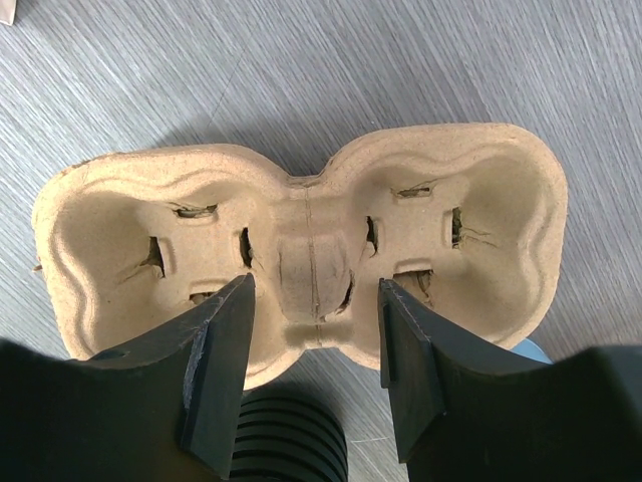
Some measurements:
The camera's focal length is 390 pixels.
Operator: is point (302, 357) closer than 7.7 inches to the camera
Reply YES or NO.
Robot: NO.
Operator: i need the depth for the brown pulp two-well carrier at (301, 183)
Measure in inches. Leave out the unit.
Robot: 6.5
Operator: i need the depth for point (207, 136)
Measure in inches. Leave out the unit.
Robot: 8.2
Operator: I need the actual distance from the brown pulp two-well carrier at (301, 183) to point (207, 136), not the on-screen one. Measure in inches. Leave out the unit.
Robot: 3.0
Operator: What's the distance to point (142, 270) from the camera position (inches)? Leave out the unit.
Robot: 7.3
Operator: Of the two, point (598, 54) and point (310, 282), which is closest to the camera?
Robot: point (310, 282)
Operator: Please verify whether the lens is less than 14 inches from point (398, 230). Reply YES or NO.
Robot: YES.
